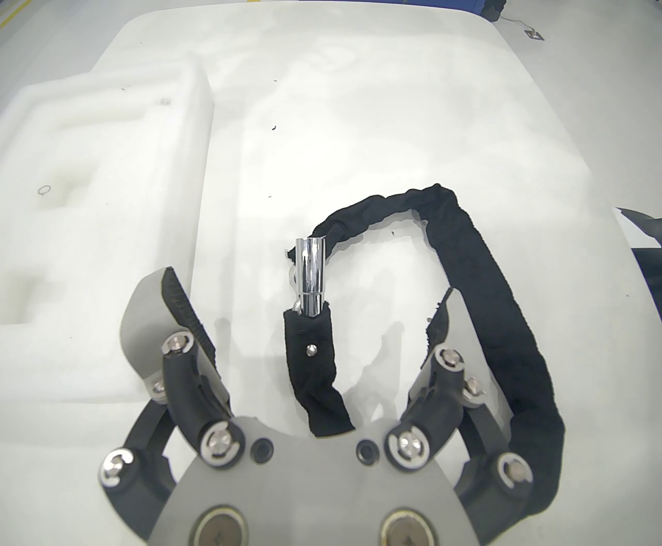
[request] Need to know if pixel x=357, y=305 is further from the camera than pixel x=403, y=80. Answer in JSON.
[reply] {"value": false}
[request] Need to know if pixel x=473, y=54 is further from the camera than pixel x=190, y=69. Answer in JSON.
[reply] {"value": true}
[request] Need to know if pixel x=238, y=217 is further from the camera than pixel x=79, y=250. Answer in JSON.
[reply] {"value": true}
